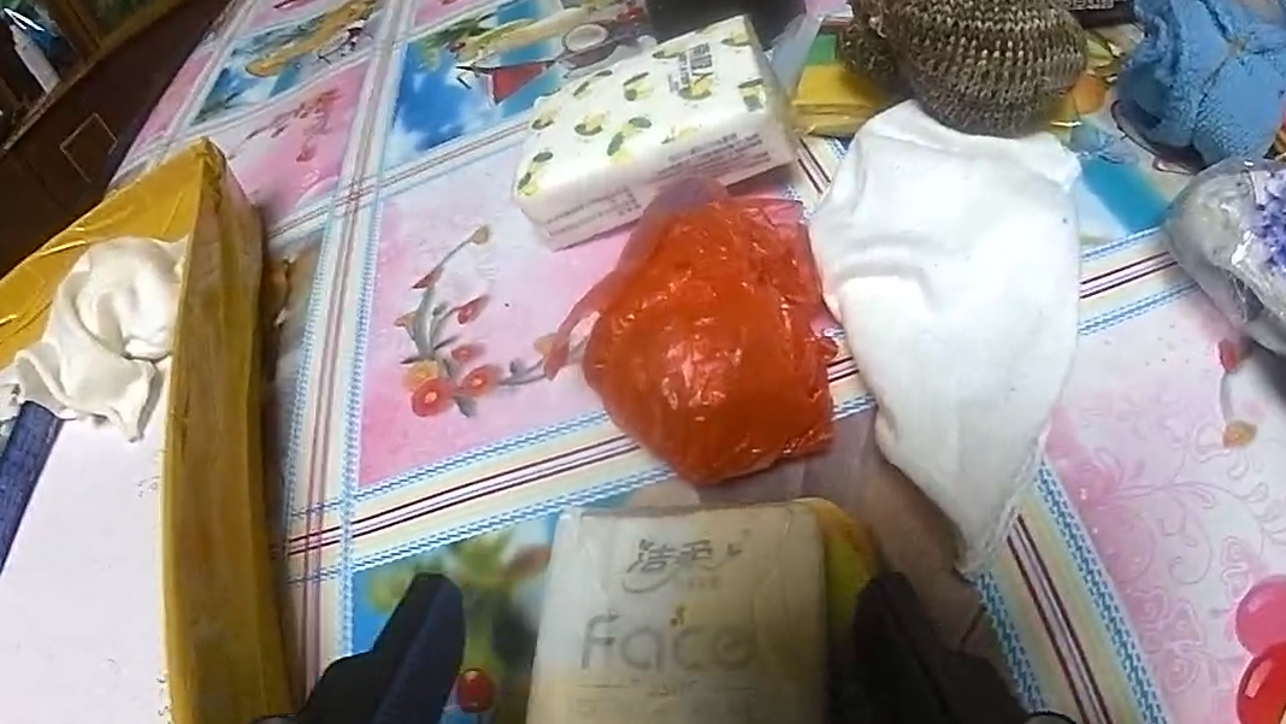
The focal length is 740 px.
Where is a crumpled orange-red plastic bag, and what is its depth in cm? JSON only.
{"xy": [718, 349], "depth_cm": 13.5}
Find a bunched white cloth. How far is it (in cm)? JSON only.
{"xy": [104, 331], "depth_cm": 20.3}
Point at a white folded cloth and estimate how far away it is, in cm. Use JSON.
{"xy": [953, 301], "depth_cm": 13.5}
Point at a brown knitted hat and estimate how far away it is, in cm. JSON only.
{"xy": [965, 24], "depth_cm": 13.5}
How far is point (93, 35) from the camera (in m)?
1.004
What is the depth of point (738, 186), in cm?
20.0
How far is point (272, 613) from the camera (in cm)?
14.9
